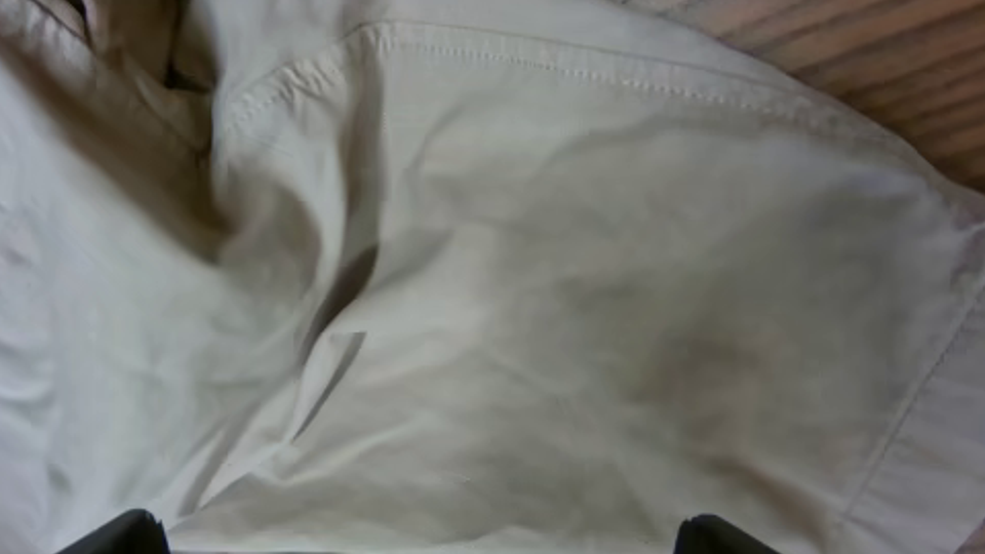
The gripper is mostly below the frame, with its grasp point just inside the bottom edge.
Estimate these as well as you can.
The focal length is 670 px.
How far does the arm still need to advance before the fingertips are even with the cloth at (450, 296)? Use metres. 0.092 metres.
